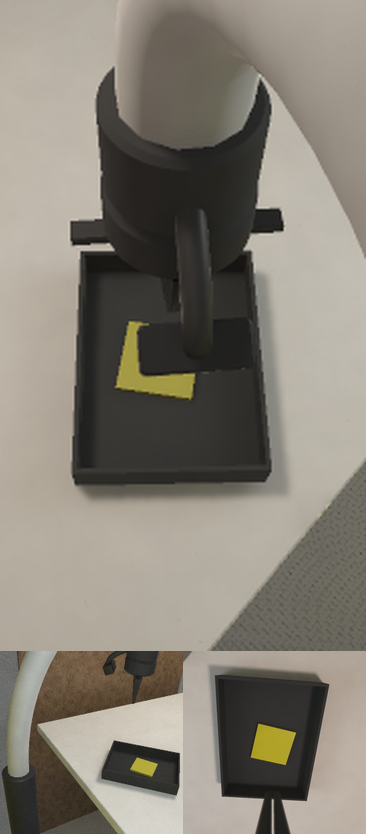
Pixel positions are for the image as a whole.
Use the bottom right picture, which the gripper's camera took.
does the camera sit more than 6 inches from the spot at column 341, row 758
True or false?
true
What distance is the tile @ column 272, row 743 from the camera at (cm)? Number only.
30.0
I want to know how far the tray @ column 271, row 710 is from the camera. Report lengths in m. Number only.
0.282
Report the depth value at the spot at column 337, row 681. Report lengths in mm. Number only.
268
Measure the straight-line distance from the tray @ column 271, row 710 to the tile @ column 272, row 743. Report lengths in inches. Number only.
2.3
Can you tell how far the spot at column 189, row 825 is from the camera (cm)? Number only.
38.9
